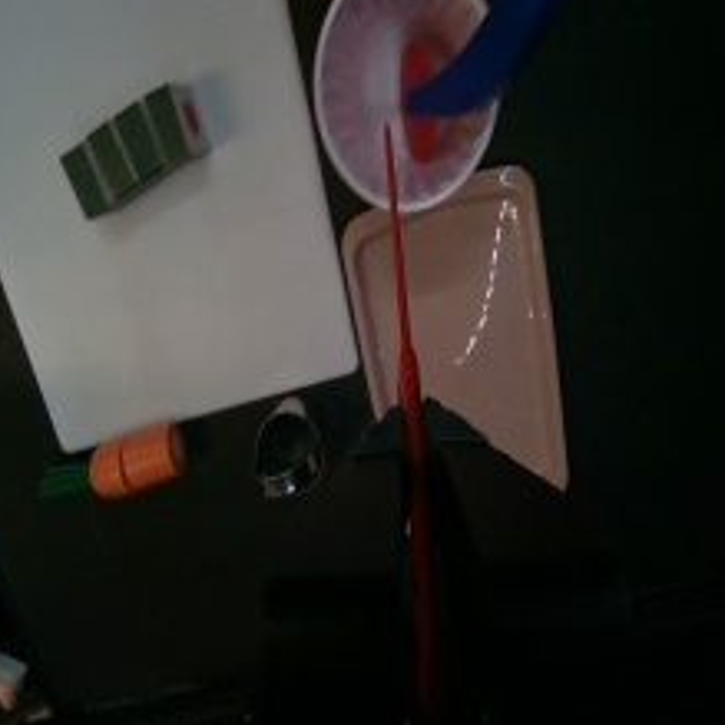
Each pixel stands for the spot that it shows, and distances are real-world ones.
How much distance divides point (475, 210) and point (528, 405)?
0.412 feet

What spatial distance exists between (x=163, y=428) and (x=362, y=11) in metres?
0.28

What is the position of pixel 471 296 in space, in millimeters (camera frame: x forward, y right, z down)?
(392, 84, -38)

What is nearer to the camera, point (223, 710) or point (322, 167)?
point (322, 167)

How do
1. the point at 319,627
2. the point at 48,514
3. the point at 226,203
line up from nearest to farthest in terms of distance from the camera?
the point at 319,627 < the point at 226,203 < the point at 48,514

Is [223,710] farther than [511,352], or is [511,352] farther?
[223,710]

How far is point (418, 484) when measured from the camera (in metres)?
0.11

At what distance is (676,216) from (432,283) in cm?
18.4

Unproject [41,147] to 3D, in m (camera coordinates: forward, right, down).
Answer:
(0.386, -0.232, -0.117)

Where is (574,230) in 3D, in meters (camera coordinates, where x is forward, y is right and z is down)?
(0.376, 0.157, -0.074)

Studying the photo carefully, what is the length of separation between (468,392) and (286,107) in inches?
8.26

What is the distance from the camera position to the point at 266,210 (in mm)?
387

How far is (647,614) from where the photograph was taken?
45.0cm

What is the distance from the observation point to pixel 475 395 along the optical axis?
1.350 ft

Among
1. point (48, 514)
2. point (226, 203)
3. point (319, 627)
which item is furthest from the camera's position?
point (48, 514)

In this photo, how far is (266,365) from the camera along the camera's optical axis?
0.42 m

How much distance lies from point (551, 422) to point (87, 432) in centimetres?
38.2

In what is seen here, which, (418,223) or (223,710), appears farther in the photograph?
(223,710)

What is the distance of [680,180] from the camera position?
0.36 meters

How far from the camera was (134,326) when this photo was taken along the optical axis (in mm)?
416

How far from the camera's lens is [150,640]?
0.49 m

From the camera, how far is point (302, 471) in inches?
16.15

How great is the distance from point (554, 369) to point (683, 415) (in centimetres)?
11.6
